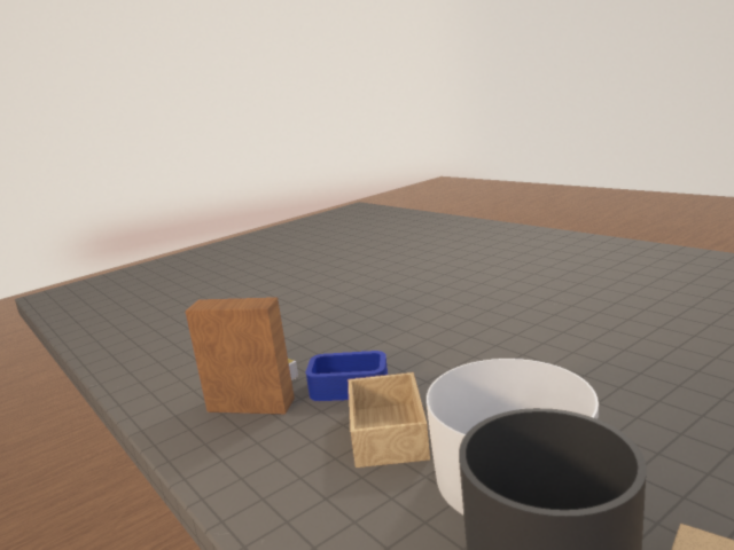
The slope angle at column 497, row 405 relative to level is 88°.
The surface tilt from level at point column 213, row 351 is 90°.
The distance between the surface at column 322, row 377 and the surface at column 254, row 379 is 6.2 cm.
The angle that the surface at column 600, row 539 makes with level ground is 89°.
